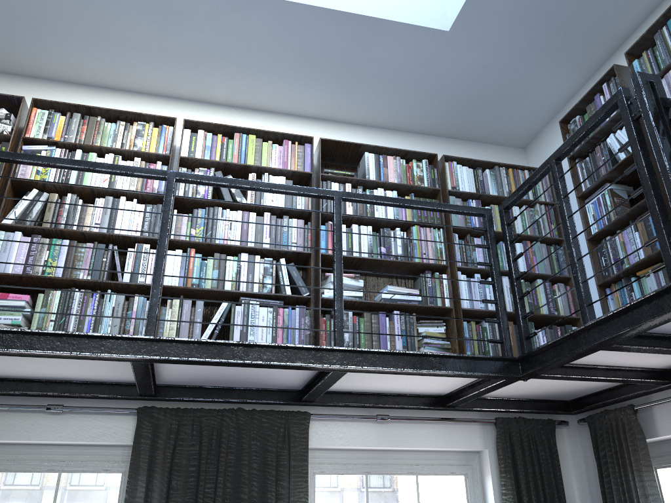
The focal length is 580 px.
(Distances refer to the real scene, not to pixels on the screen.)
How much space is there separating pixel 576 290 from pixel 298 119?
2.52 m

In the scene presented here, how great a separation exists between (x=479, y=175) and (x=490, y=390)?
1.67 meters

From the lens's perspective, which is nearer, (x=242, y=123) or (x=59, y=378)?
(x=59, y=378)

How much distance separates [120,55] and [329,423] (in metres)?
2.66

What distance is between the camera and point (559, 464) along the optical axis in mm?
3526

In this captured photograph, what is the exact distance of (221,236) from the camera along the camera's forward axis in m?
3.46

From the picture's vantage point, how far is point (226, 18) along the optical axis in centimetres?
349

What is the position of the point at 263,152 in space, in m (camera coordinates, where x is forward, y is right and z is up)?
(3.80, -0.47, 0.49)

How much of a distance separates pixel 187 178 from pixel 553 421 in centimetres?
267

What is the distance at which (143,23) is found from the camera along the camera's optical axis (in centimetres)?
352

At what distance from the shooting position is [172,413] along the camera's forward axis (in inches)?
123

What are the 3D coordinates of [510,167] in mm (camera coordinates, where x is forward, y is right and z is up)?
(4284, 1289, 445)

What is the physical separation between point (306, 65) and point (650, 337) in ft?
8.49

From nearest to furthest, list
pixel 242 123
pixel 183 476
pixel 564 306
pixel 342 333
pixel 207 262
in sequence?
pixel 342 333 → pixel 183 476 → pixel 207 262 → pixel 564 306 → pixel 242 123

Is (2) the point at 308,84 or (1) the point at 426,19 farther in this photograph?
(2) the point at 308,84

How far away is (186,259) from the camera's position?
334 centimetres

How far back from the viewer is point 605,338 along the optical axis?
2220mm

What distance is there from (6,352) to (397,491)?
2.30 m

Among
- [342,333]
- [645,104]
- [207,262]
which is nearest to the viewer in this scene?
[645,104]

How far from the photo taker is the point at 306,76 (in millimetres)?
3957

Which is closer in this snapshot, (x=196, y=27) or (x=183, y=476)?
(x=183, y=476)

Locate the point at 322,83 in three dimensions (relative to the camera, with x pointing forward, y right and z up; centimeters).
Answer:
(402, -9, 100)

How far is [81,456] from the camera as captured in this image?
312 centimetres
